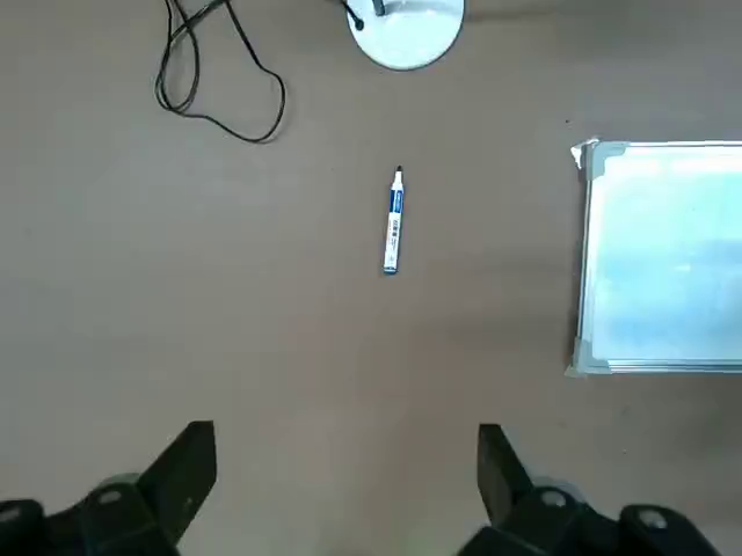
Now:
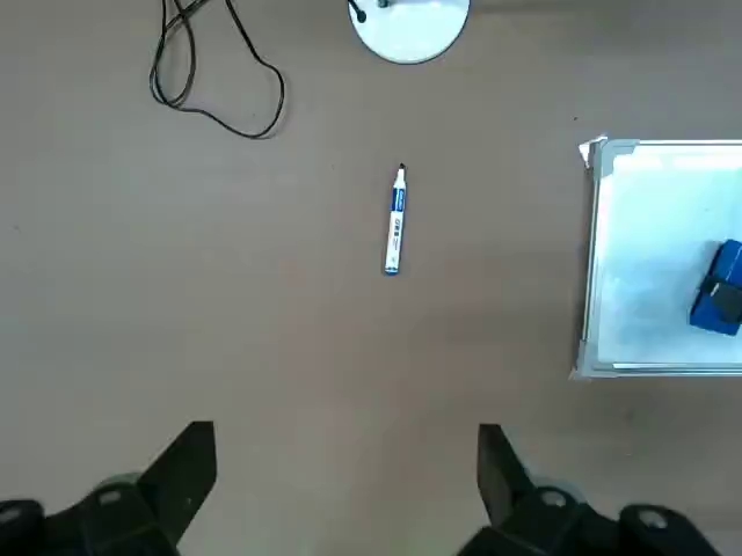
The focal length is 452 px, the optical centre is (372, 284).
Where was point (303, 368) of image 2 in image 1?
[303, 367]
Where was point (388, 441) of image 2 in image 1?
[388, 439]
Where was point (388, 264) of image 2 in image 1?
[387, 264]
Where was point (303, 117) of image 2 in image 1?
[303, 122]
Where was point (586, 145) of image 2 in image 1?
[578, 147]
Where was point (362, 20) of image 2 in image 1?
[360, 28]
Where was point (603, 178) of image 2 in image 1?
[595, 180]
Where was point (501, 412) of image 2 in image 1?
[499, 411]
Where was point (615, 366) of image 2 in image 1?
[609, 363]
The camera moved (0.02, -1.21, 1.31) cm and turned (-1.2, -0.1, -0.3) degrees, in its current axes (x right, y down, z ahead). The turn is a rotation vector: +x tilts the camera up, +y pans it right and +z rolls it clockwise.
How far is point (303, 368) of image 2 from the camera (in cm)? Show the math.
In image 1: (303, 367)
Lens distortion: small
Without the rotation = (303, 367) rotated by (1.2, 0.1, 0.3) degrees = (304, 357)
Disparity in y = 357 - 368 = -11 px
Pixels from centre = 357 - 284 = 73 px
Depth = (focal length * move down - pixels from centre * move ahead) / disparity = (452 * (-1.21) - 73 * 1.31) / (-11) = (-546.92 - 95.63) / (-11) = -642.55 / (-11) = 58.4 cm
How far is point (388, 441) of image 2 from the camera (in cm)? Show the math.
In image 1: (388, 439)
Lens distortion: small
Without the rotation = (388, 439) rotated by (1.2, 0.1, 0.3) degrees = (388, 429)
Disparity in y = 429 - 441 = -12 px
Pixels from centre = 429 - 284 = 145 px
Depth = (focal length * move down - pixels from centre * move ahead) / disparity = (452 * (-1.21) - 145 * 1.31) / (-12) = (-546.92 - 189.95) / (-12) = -736.87 / (-12) = 61.4 cm
